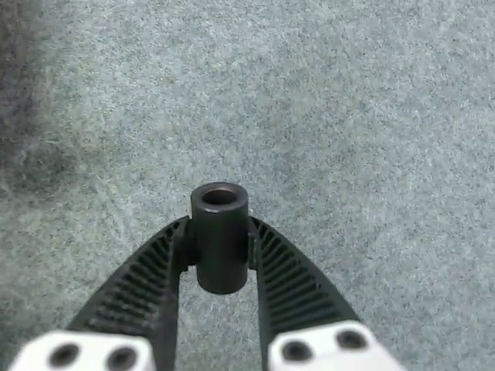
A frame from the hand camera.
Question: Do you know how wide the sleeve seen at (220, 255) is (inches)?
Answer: approx. 0.8 inches

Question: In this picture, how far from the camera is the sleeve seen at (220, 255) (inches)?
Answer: approx. 5.0 inches

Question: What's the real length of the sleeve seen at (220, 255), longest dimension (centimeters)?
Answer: approx. 4.3 centimeters

